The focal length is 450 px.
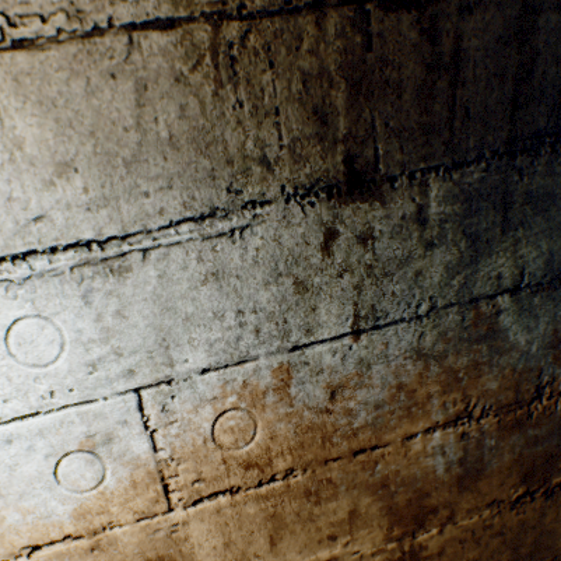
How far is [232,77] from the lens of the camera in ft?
3.00

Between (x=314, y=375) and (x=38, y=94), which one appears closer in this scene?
(x=38, y=94)

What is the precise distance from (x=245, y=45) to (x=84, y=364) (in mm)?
707

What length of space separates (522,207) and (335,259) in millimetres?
481

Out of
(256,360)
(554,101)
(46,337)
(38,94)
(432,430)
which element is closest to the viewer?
(38,94)

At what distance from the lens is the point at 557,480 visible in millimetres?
1359

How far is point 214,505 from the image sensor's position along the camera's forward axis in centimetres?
106

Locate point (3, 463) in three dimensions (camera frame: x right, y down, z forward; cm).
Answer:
(-62, 41, 91)

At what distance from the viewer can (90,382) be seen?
3.06ft

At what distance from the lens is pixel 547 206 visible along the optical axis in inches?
45.9

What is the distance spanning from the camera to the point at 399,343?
3.69 ft

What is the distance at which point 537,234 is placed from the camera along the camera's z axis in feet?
3.85

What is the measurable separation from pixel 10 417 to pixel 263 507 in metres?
0.65

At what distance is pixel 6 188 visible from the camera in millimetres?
837

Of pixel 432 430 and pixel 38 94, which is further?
pixel 432 430

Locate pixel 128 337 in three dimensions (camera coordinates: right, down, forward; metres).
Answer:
(-0.33, 0.13, 0.94)

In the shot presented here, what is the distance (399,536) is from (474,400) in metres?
0.45

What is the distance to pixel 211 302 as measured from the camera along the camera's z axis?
3.21 feet

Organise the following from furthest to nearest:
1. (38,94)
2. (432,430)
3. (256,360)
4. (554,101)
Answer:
(432,430), (554,101), (256,360), (38,94)

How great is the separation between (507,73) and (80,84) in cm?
88

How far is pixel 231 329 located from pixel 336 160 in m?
0.42

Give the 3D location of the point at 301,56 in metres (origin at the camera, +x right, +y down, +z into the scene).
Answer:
(0.04, -0.42, 0.94)
